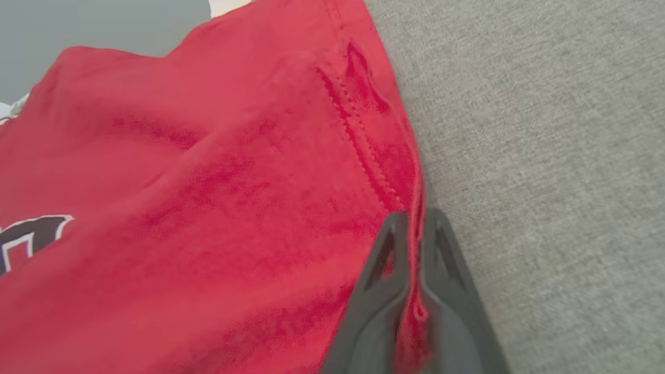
[request] Say whether the spot at pixel (352, 126) sits closer to the lens than the spot at pixel (465, 285) does.
[reply] no
[request] Can you tell how far the spot at pixel (250, 147) is from the camera, in cm?
[reply] about 13.9 cm
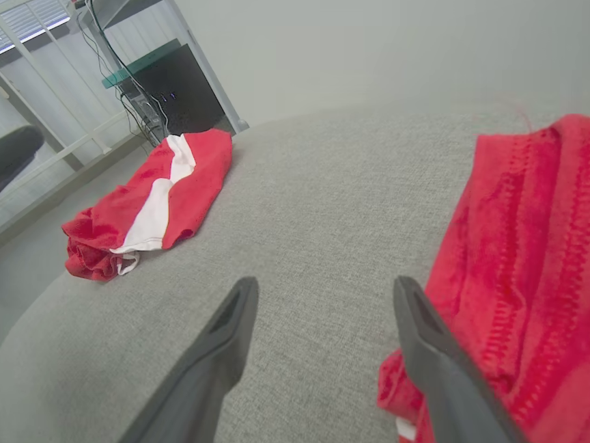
[request] Say whether the spot at pixel (389, 279) sits closer to the lens than the spot at pixel (588, 142) does.
[reply] no
[request] Can you tell how far the spot at pixel (429, 243) is from the camera, in cm?
[reply] about 16.6 cm
